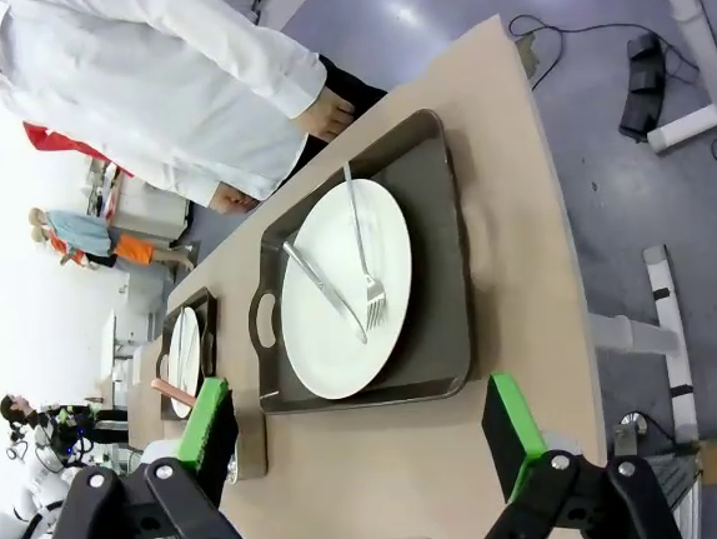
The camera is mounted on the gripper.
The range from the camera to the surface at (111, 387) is 142.4 inches.
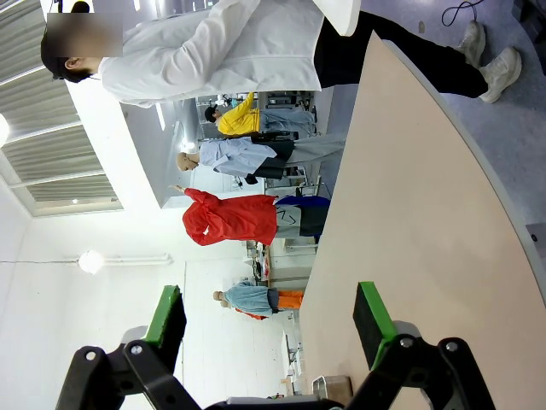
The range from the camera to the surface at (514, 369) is 6.1 inches.
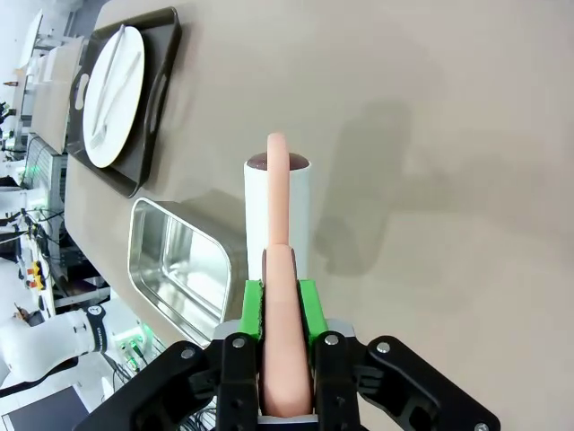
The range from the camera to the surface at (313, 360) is 4.2 inches.
